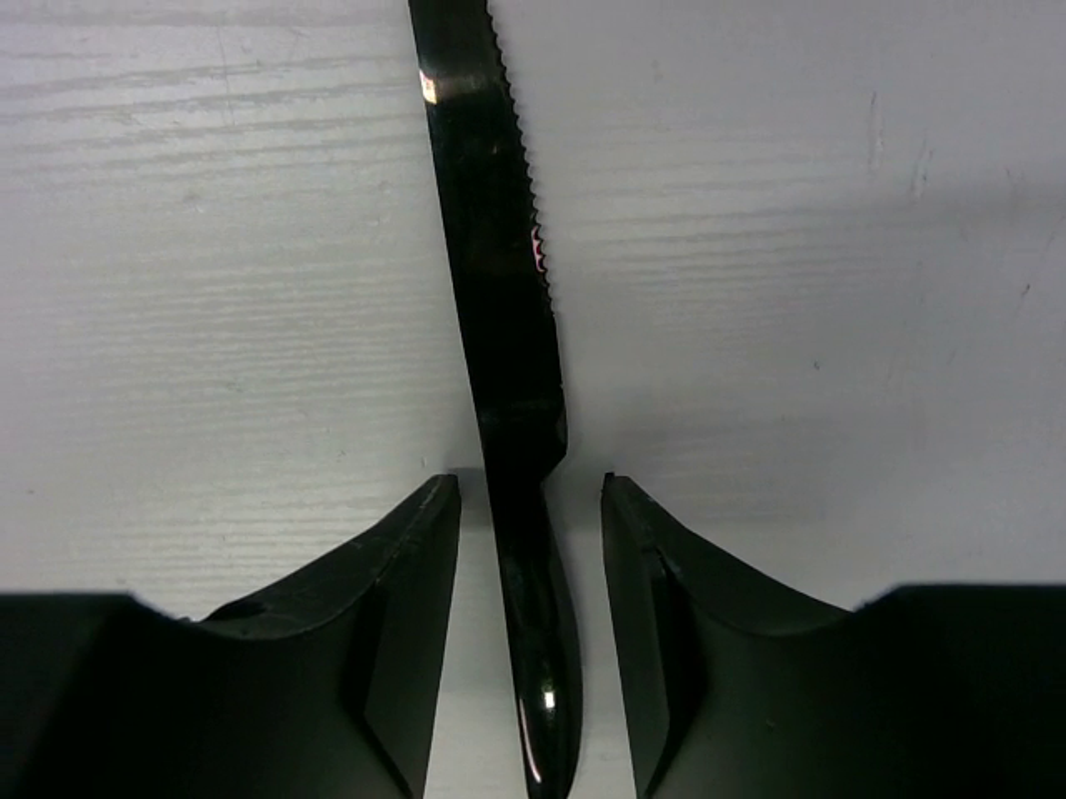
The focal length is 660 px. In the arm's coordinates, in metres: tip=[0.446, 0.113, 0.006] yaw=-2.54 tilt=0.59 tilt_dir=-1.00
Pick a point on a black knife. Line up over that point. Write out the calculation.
Black knife: at (478, 153)
Spot straight below the gripper: (527, 488)
Error right in the image: about -0.008 m
Error up in the image: about 0.071 m
Image right, in the arm's axes = (cos(yaw), sin(yaw)) = (cos(-2.54), sin(-2.54)) = (-0.824, -0.566)
Image up, in the arm's axes = (-sin(yaw), cos(yaw)) = (0.566, -0.824)
Move = error right * image right + error up * image up = -0.008 * (-0.824, -0.566) + 0.071 * (0.566, -0.824) = (0.047, -0.054) m
Goal = tip + move = (0.446, 0.113) + (0.047, -0.054) = (0.493, 0.059) m
Length of the move = sqrt(0.047^2 + (-0.054)^2) = 0.072 m
Lined up to begin with (within 0.02 m)? 0.072 >= 0.02, so no
